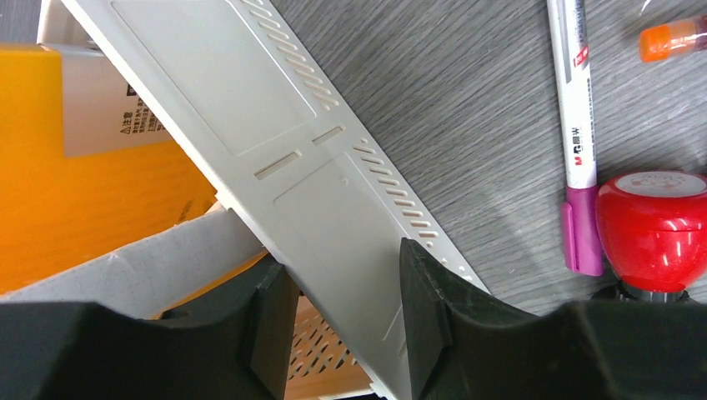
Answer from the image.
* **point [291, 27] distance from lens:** 0.173 meters.
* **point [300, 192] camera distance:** 0.128 meters.
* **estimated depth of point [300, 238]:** 0.119 meters.
